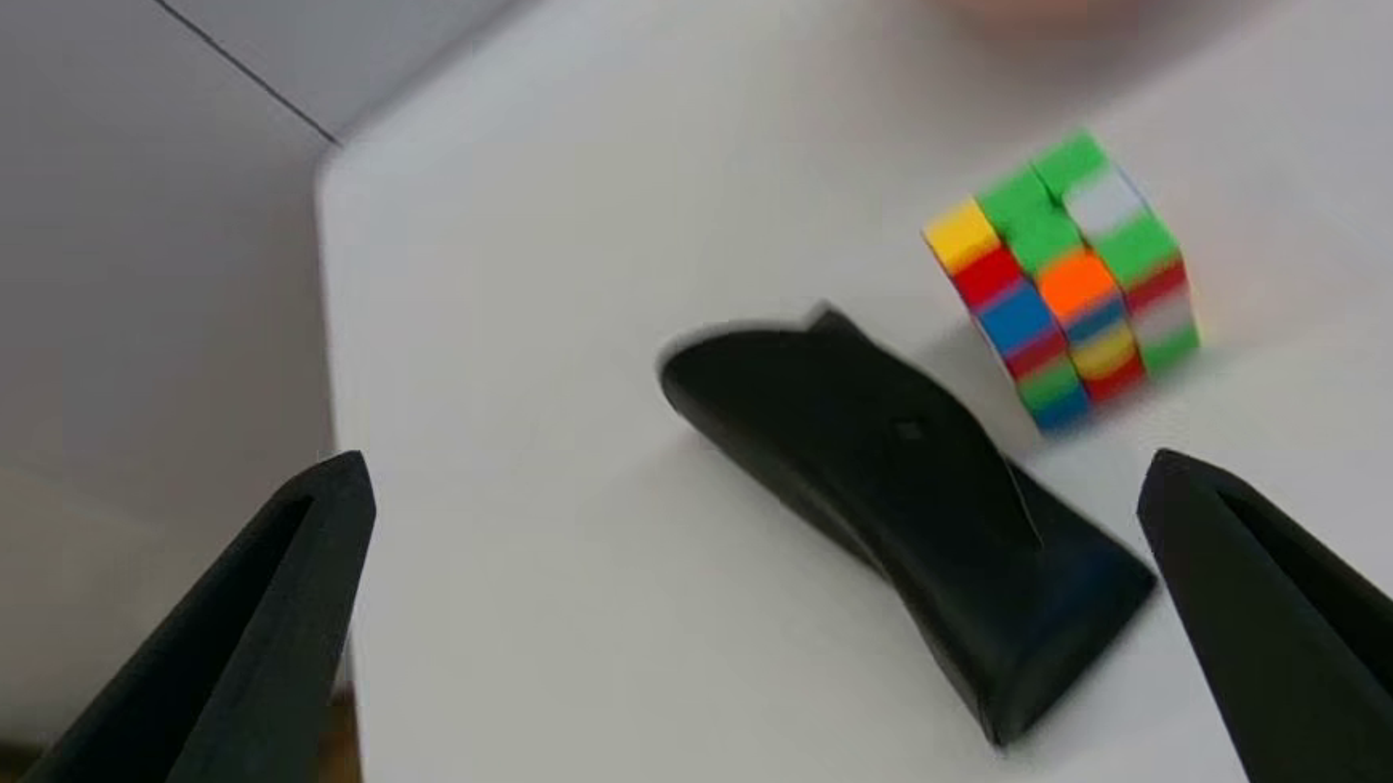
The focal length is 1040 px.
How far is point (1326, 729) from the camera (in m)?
0.09
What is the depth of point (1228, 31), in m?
0.35
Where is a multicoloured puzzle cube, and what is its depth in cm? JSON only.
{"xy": [1057, 252], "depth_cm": 29.1}
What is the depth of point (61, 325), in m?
0.68
